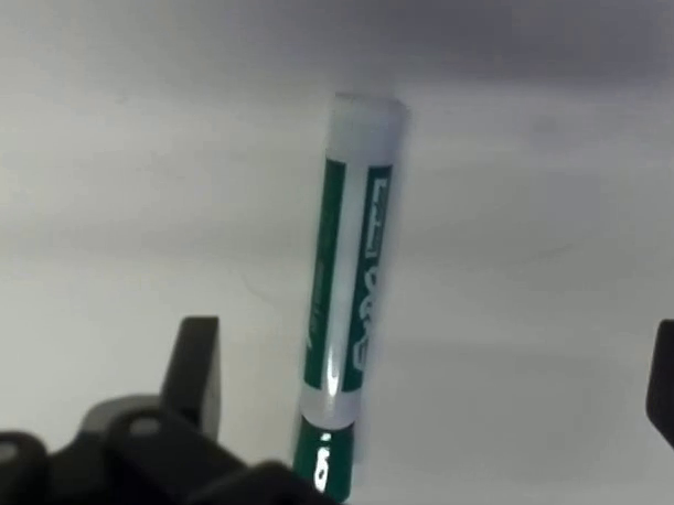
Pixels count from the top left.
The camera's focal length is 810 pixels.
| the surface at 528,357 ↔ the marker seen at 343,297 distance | 62 mm |
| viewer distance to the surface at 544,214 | 239 mm |
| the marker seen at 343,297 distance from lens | 240 mm |
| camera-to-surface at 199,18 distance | 212 mm |
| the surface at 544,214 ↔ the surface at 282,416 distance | 100 mm |
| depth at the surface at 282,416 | 252 mm |
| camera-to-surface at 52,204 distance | 223 mm |
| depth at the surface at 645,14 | 223 mm |
